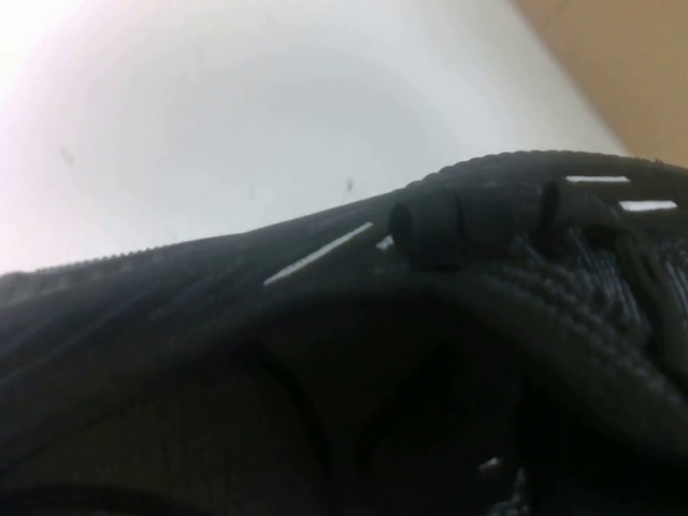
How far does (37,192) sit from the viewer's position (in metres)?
0.315

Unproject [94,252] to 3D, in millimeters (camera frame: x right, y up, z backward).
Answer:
(-116, 6, -313)

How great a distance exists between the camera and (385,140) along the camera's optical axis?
316 mm

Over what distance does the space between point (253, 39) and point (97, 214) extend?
11.4 centimetres

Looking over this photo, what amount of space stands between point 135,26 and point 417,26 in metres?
0.138

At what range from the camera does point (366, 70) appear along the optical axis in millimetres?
318

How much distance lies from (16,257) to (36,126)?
0.064 meters

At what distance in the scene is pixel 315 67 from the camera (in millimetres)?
318

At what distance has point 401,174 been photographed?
315mm

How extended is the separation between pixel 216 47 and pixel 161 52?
2.7 cm

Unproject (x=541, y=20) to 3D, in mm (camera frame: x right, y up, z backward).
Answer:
(101, 119, -318)

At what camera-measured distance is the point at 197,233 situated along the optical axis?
0.313 metres

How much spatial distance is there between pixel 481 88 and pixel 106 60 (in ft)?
0.601

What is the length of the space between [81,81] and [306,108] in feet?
0.363

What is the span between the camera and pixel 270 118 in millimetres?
317

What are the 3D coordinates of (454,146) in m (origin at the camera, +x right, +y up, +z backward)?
(0.058, 0.058, -0.315)

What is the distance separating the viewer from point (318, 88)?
31.8 centimetres

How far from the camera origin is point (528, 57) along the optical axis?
1.041ft
